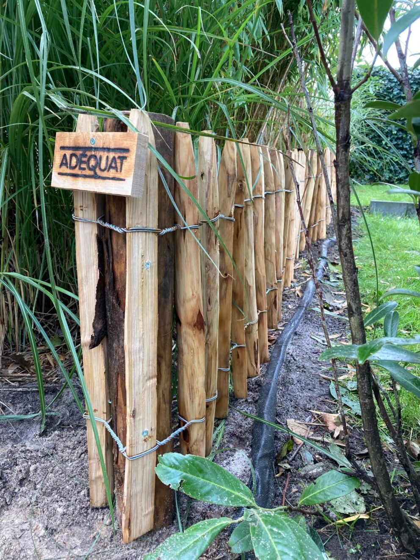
1. Depth reading at the vertical wooden post at [142, 348], in cm? Just the number.
79.9
2. Depth reading at the black irrigation hose at [269, 394], in cm? Just the number.
114.0
3. Depth reading at the spot at [348, 26], in cm? Just the number.
58.5
4. Depth reading at the spot at [8, 463], in cm? Just the number.
96.7
5. Depth reading at the spot at [186, 299], in cm? Just the number.
88.5
6. Depth reading at the spot at [346, 480], in cm? Just the number.
76.3
7. For the log: distance between the black irrigation hose at [269, 394] and the vertical wooden post at [142, 348], in cm? Just the number.
42.5
8. I'm wondering how far the spot at [186, 299] is from the spot at [346, 480]. Give it in cm. Just the number.
34.7
